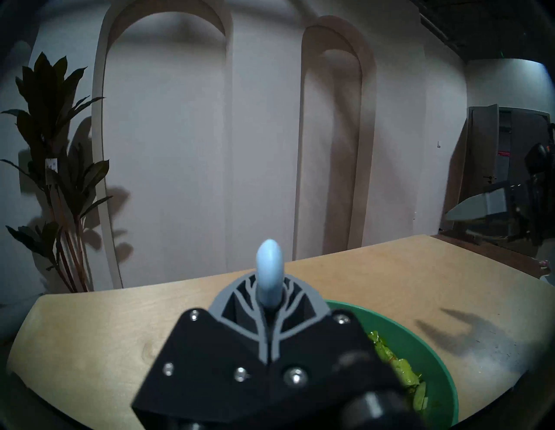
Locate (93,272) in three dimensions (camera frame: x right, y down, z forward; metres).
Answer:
(-1.098, 0.365, 1.137)

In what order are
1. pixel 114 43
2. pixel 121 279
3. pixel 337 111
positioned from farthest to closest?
pixel 337 111, pixel 121 279, pixel 114 43

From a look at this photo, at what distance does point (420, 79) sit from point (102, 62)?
9.499 ft

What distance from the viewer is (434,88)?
246.5 centimetres

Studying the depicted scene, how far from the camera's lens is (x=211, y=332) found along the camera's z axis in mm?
70

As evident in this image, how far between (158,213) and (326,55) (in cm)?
188.6

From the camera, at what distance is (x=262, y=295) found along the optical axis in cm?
9.5

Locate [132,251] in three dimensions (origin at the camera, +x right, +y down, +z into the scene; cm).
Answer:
(-98.4, 26.6, 139.6)

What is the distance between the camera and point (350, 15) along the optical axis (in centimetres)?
146.7

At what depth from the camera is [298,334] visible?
7.0 centimetres

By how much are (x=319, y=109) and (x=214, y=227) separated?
132.4 centimetres

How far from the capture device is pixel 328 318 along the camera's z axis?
0.077m

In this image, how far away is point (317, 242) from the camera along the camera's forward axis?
2080 millimetres

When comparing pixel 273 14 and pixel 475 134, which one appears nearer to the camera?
pixel 273 14

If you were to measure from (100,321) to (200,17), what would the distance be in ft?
5.866

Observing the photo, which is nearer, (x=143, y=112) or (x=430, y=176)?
(x=143, y=112)

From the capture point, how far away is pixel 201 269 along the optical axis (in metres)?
1.618
